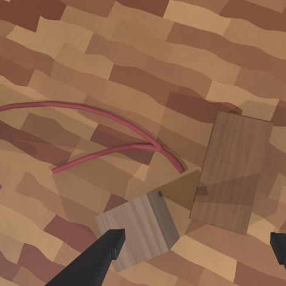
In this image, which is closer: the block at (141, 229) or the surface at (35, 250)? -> the block at (141, 229)
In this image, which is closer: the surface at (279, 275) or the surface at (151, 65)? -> the surface at (279, 275)
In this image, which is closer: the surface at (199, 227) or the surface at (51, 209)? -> the surface at (199, 227)
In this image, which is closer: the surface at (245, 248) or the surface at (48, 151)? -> the surface at (245, 248)
